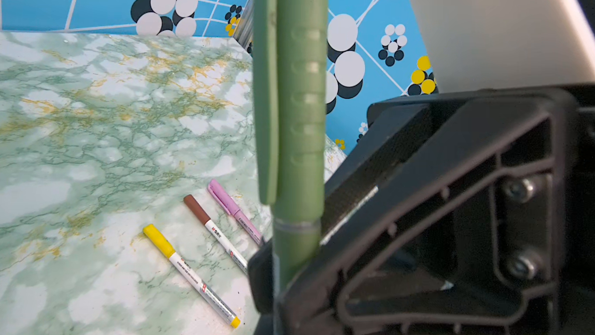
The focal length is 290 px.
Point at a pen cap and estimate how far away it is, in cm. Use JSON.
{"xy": [151, 231], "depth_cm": 32.2}
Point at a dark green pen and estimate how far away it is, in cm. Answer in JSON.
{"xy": [282, 108], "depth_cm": 5.8}
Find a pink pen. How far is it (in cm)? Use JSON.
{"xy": [215, 189], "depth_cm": 40.9}
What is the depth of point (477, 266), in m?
0.086
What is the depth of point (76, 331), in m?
0.244
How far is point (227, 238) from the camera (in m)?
0.372
